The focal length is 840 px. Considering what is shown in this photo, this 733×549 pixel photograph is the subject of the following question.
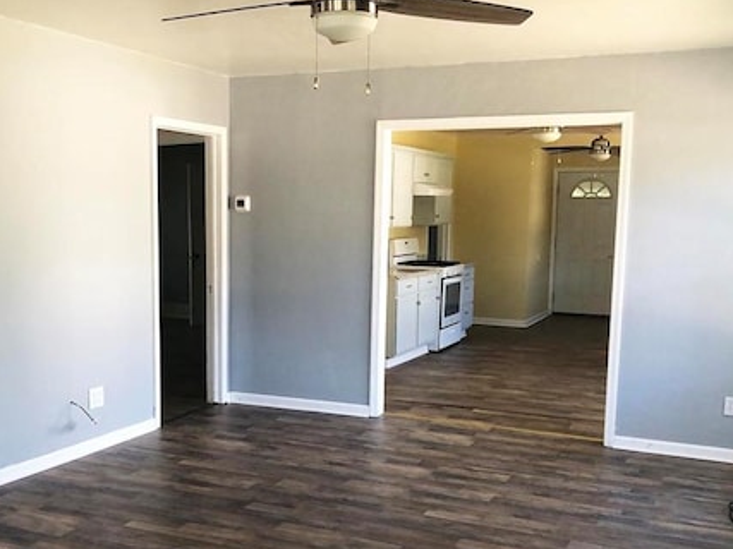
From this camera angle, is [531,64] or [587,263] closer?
[531,64]

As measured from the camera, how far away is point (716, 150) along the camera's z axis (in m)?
5.10

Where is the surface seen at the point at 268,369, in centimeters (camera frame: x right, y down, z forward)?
(-75, 73, 635)

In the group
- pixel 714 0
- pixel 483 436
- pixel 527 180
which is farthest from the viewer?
pixel 527 180

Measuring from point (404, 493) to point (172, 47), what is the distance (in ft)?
9.75

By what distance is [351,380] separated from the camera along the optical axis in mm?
6128

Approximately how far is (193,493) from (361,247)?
234 centimetres

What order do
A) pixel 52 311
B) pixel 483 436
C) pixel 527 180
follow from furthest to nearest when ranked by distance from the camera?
pixel 527 180, pixel 483 436, pixel 52 311

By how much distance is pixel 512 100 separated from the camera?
220 inches

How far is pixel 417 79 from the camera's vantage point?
19.1 feet

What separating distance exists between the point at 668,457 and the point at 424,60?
295 cm

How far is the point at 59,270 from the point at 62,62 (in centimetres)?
116

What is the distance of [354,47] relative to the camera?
5.15m

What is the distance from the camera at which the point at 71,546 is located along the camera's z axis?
3.60 m

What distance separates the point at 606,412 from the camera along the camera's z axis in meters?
5.44

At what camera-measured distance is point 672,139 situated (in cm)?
520

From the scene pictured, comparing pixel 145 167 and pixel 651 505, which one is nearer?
pixel 651 505

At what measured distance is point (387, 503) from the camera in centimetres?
428

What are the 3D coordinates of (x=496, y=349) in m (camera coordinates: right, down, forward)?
(1.41, 0.82, 9.18)

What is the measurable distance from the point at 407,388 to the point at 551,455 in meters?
2.01

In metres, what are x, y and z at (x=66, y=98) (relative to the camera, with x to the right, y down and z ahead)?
(-1.71, -1.00, 4.74)

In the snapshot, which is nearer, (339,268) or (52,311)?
(52,311)

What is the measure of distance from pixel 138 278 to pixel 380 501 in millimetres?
2257
